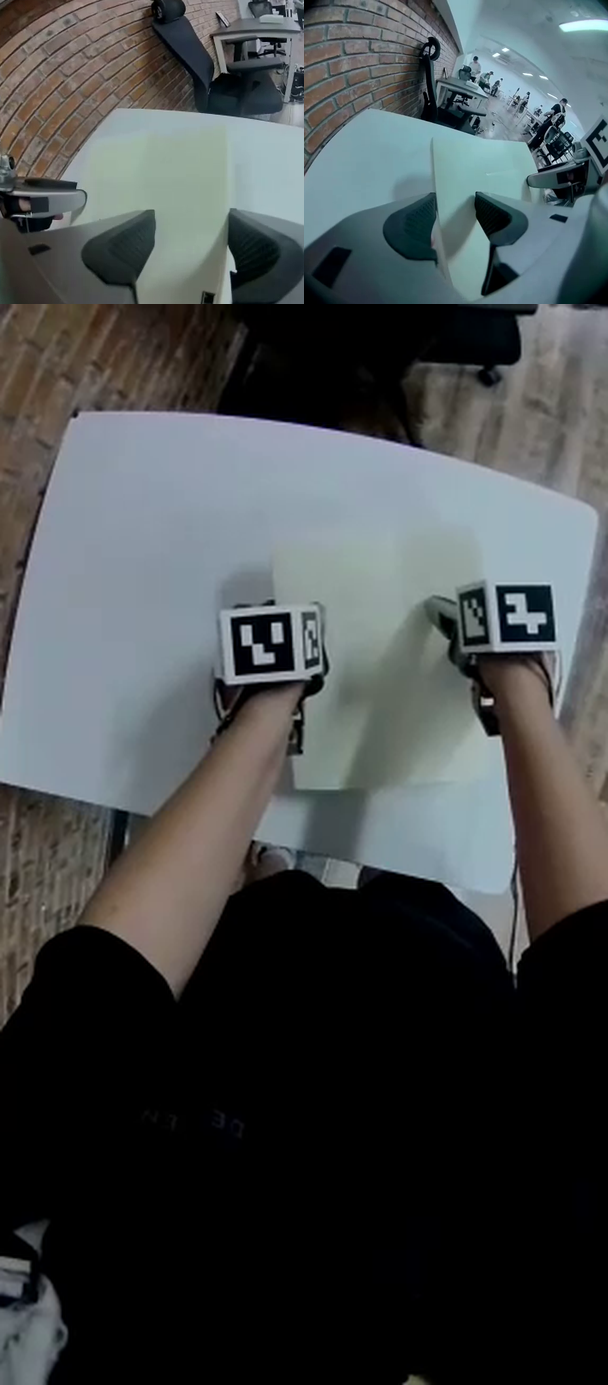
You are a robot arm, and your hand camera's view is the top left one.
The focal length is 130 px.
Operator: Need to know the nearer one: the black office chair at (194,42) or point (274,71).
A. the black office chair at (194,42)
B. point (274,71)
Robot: A
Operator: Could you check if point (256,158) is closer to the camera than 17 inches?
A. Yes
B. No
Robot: A
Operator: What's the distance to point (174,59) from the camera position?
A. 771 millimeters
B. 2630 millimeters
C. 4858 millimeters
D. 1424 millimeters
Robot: A
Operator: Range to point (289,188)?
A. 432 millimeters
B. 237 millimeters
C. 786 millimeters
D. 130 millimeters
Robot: D
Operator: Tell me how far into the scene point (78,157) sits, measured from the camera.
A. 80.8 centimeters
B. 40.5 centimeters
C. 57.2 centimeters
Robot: C
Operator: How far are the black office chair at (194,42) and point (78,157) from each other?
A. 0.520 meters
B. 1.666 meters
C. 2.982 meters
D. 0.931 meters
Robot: D
